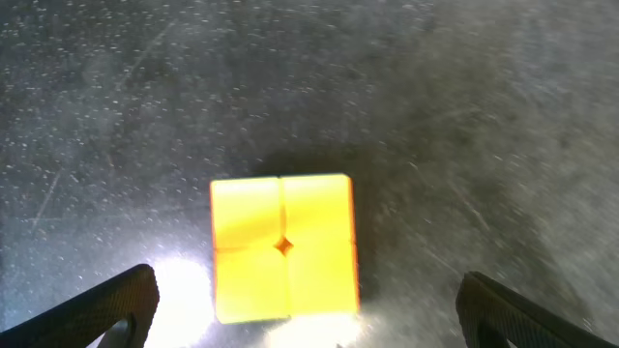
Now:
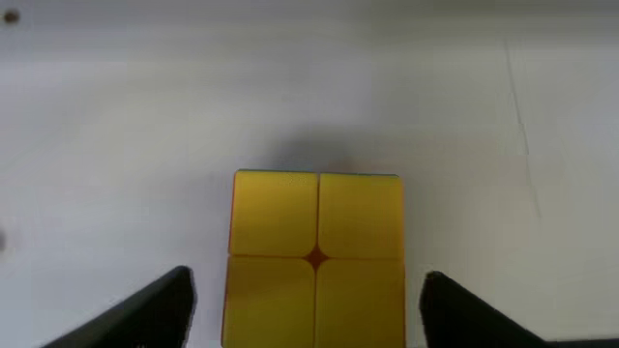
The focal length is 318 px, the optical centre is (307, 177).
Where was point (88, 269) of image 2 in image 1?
out of view
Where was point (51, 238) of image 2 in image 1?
out of view
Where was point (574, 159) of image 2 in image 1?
out of view
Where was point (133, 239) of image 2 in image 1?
out of view
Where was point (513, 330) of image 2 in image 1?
on the gripper
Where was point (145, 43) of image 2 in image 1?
out of view
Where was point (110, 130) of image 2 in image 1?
out of view
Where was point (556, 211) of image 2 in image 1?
out of view
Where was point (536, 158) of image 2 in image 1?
out of view
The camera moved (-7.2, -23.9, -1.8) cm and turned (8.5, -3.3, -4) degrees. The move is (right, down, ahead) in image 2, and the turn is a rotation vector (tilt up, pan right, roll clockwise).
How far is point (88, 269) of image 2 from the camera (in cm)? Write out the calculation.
In image 1: out of view, so can't triangulate
Depth by eye ≈ 13.5 cm
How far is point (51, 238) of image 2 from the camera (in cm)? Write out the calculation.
In image 1: out of view, so can't triangulate
Depth by eye ≈ 13.8 cm
